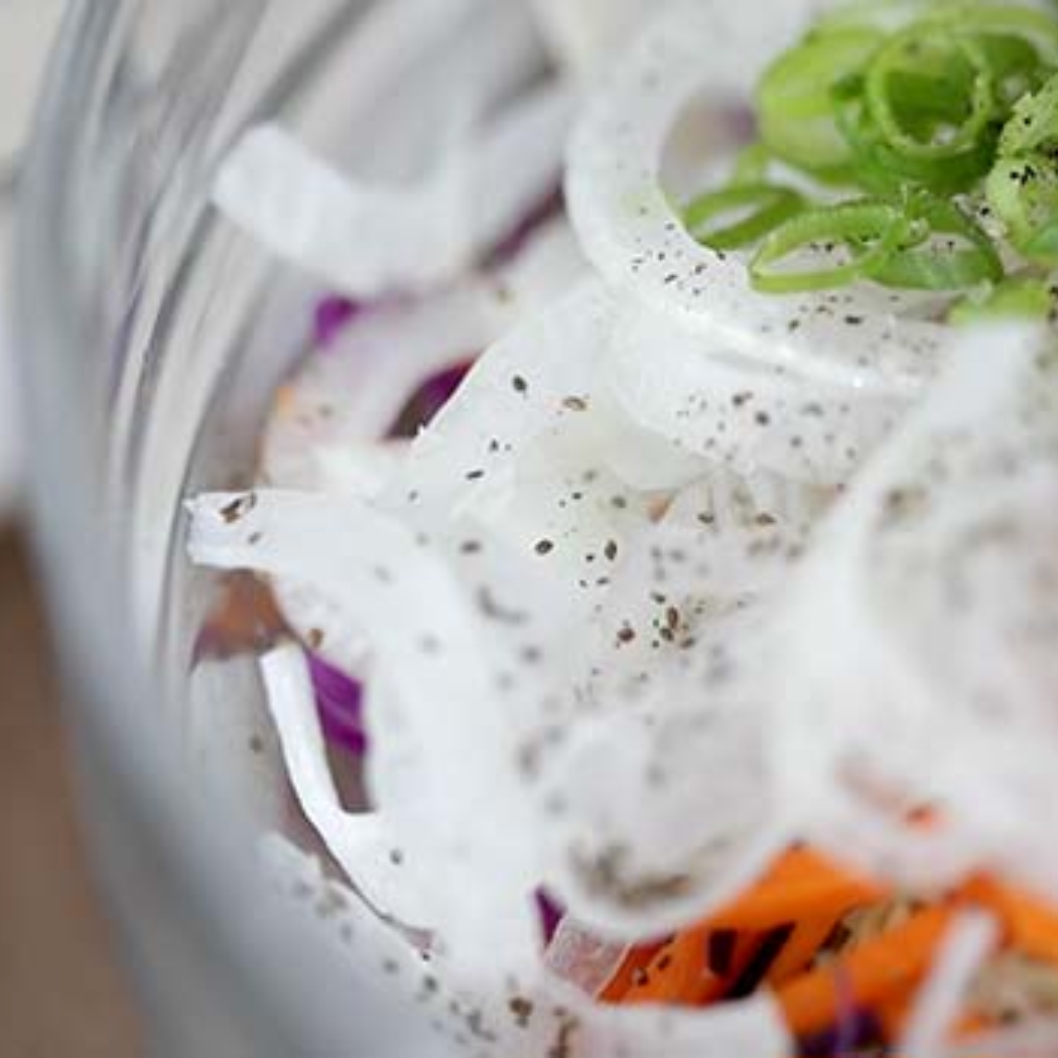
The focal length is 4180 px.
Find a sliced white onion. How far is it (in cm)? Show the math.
Position in the image: (980, 657)
Endpoints: (956, 355), (1005, 875)
Size in the image = √((1005 - 956)² + (875 - 355)²) = 522 px
Physical size ≈ 4.8 cm
Distance = focal length × physical size / size in the image = 4180 × 4.8 / 522 = 38.4 cm
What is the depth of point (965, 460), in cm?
39.0
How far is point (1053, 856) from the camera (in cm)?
37.7
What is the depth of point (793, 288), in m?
0.444
